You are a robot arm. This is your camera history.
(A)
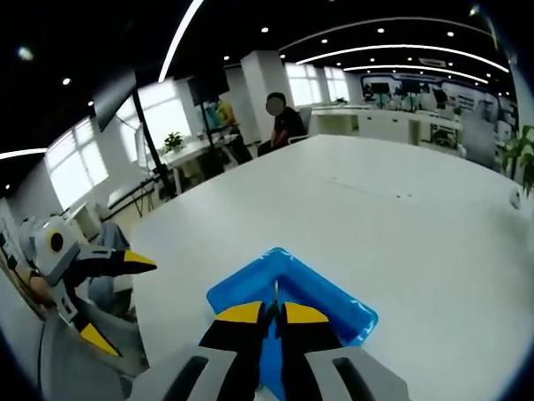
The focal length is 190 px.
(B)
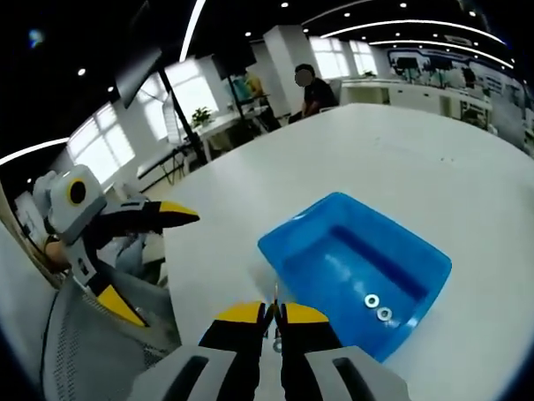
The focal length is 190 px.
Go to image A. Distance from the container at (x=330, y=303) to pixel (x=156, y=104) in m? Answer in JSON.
{"estimate_m": 4.43}
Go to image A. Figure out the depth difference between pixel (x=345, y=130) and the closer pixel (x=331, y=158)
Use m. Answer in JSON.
{"estimate_m": 2.49}
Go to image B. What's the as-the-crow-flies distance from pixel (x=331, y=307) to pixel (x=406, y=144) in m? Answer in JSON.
{"estimate_m": 0.46}
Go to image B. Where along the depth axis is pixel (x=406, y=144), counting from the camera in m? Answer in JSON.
{"estimate_m": 0.38}
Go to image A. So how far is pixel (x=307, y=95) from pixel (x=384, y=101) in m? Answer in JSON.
{"estimate_m": 2.14}
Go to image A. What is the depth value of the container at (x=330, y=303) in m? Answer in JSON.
{"estimate_m": 0.19}
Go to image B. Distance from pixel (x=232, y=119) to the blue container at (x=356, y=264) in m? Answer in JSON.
{"estimate_m": 2.13}
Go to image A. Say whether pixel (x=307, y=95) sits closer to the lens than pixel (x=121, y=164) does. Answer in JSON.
{"estimate": false}
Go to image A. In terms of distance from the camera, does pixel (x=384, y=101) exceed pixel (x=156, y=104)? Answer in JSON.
{"estimate": true}
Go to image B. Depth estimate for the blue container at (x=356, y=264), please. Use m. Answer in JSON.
{"estimate_m": 0.19}
